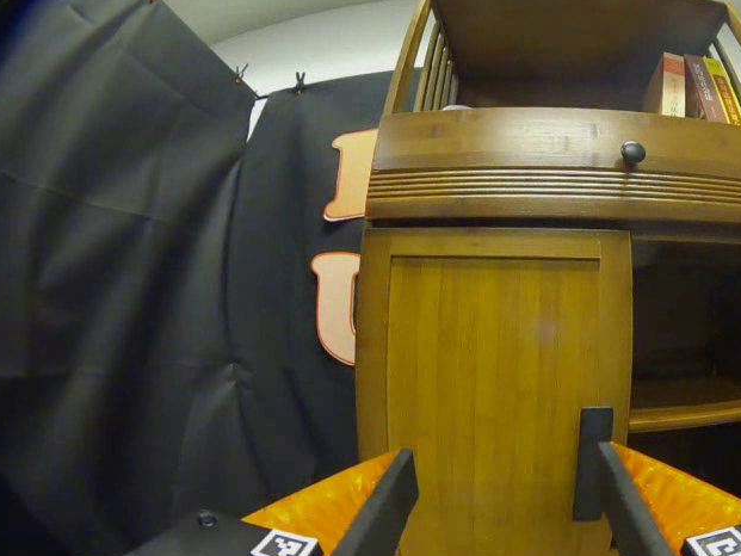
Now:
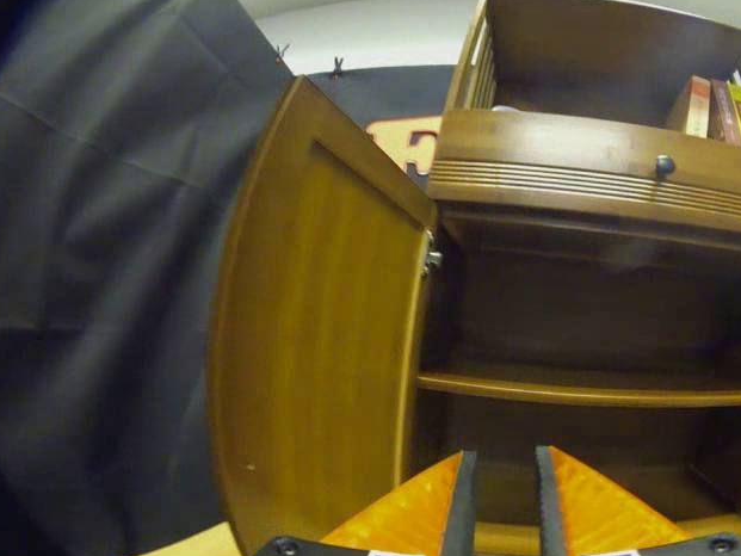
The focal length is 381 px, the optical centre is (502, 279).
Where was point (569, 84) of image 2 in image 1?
[534, 75]
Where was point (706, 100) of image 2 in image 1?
[681, 78]
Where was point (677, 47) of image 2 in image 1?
[643, 24]
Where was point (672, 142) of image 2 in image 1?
[645, 126]
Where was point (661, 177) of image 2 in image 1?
[631, 166]
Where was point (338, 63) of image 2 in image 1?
[300, 78]
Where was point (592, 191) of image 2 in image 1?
[554, 191]
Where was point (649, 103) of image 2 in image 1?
[621, 86]
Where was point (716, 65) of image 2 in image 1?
[688, 39]
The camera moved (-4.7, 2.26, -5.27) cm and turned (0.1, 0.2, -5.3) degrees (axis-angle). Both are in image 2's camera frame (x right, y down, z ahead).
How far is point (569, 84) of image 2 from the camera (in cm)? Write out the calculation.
In image 1: (534, 75)
Lens distortion: too large to triangulate
Depth ~ 84.6 cm
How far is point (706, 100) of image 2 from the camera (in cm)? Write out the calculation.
In image 1: (681, 78)
Lens distortion: too large to triangulate
Depth ~ 60.8 cm
